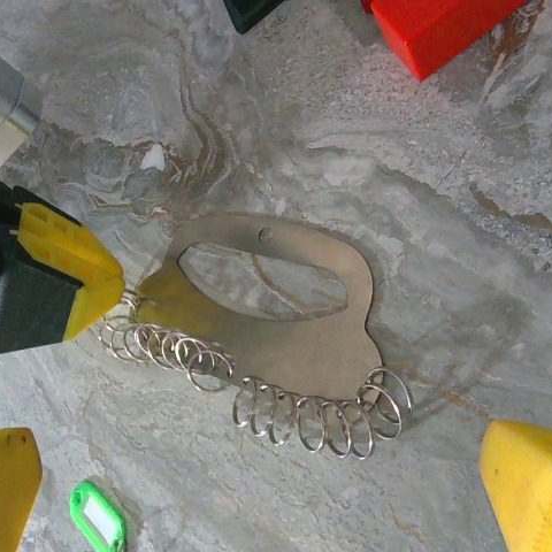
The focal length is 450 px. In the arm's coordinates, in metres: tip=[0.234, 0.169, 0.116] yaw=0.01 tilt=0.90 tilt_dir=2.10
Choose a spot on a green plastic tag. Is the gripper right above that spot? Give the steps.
Green plastic tag: pixel (94, 514)
Going straight down, the gripper lands at: (395, 431)
Offset right in the picture ≈ -0.169 m
Offset up in the picture ≈ -0.043 m
Picture right, in the arm's axes = (cos(yaw), sin(yaw)) = (cos(0.01), sin(0.01)) = (1.000, 0.010)
Picture up, in the arm's axes = (-sin(yaw), cos(yaw)) = (-0.010, 1.000)
Move = offset right × picture right + offset up × picture up = -0.169 × (1.000, 0.010) + (-0.043) × (-0.010, 1.000) = (-0.169, -0.045) m
Target = tip + move = (0.234, 0.169) + (-0.169, -0.045) = (0.065, 0.124) m
Length of the move = √((-0.169)² + (-0.045)²) = 0.175 m
Lined up (within 0.02 m)? 0.175 ≥ 0.02, so no
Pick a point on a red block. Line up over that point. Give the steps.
Red block: pixel (427, 31)
Going straight down, the gripper lands at: (395, 431)
Offset right in the picture ≈ 0.037 m
Offset up in the picture ≈ 0.150 m
Picture right, in the arm's axes = (cos(yaw), sin(yaw)) = (cos(0.01), sin(0.01)) = (1.000, 0.010)
Picture up, in the arm's axes = (-sin(yaw), cos(yaw)) = (-0.010, 1.000)
Move = offset right × picture right + offset up × picture up = 0.037 × (1.000, 0.010) + 0.150 × (-0.010, 1.000) = (0.035, 0.150) m
Target = tip + move = (0.234, 0.169) + (0.035, 0.150) = (0.269, 0.319) m
Length of the move = √(0.035² + 0.150²) = 0.154 m
Lined up already (within 0.02 m)? 0.154 ≥ 0.02, so no
